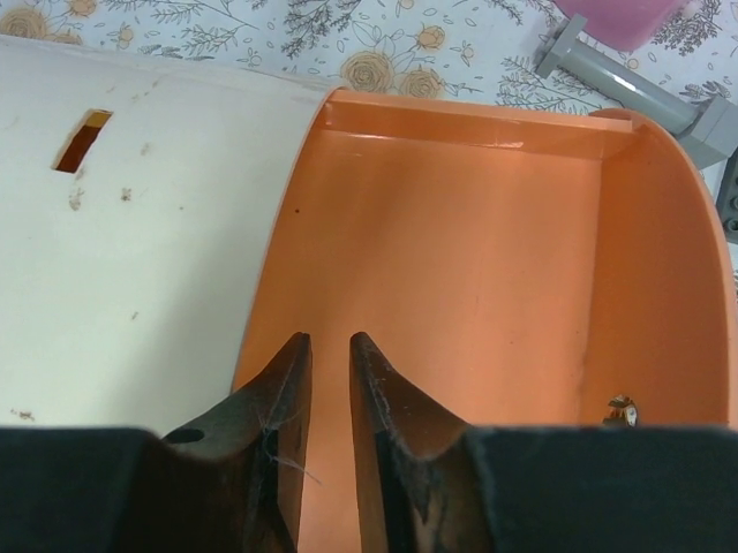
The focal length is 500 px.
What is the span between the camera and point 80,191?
0.378 ft

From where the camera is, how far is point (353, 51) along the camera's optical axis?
0.38 metres

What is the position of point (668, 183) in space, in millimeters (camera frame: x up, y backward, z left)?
(28, -157, -90)

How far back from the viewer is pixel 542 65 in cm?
36.0

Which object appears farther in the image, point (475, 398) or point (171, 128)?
point (475, 398)

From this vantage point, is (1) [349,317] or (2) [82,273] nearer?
(2) [82,273]

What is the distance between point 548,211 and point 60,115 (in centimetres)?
16.0

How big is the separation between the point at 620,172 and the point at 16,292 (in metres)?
0.19

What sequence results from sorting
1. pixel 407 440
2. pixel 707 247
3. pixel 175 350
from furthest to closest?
pixel 707 247 > pixel 175 350 > pixel 407 440

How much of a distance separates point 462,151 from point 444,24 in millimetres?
237

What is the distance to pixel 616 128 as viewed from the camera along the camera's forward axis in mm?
172

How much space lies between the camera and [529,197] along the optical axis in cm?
18.7

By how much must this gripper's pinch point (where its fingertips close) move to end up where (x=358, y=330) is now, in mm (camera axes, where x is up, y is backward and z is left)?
(1, -30, -8)

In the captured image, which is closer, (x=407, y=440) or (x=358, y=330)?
(x=407, y=440)

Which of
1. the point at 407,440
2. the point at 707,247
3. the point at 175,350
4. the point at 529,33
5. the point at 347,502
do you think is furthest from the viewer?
the point at 529,33

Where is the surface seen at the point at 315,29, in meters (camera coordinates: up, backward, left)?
(0.187, -0.376, 0.041)

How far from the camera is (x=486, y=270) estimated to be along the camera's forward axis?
0.18 meters

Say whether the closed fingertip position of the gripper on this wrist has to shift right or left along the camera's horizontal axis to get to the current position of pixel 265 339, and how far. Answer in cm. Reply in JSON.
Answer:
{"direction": "left", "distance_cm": 2.5}

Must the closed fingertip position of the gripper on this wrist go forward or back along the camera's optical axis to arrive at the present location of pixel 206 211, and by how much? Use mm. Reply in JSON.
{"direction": "back", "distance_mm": 35}

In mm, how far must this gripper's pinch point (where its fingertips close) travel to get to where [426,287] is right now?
48

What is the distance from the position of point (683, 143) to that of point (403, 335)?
0.928ft

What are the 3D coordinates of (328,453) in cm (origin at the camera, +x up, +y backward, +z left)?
(-6.3, -17.5, 1.5)

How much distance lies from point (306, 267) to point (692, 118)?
305mm

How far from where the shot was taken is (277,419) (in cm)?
8.3

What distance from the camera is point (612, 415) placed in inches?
6.39

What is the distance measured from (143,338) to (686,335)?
14.0 cm

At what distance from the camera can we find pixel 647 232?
16.3cm
